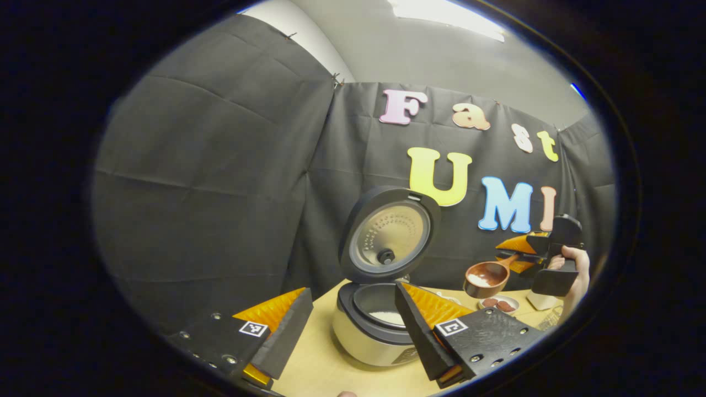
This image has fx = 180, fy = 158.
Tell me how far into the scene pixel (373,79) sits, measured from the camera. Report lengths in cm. 220.8
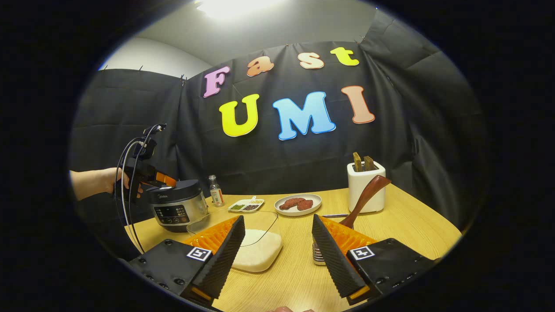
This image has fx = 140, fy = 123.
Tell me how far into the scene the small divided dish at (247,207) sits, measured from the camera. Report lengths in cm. 58.9
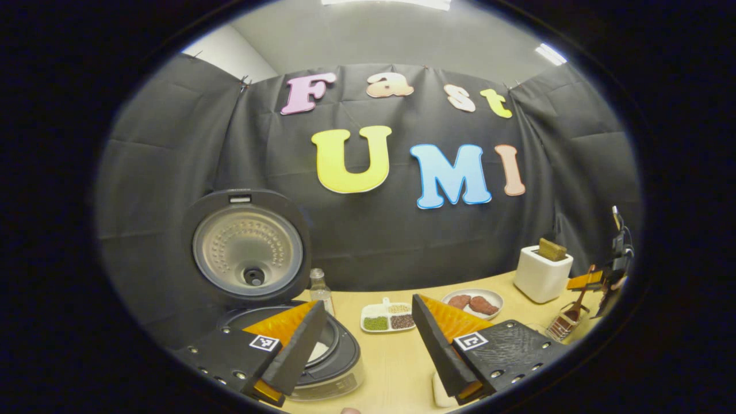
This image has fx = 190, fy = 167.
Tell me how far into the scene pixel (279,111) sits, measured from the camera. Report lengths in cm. 79.1
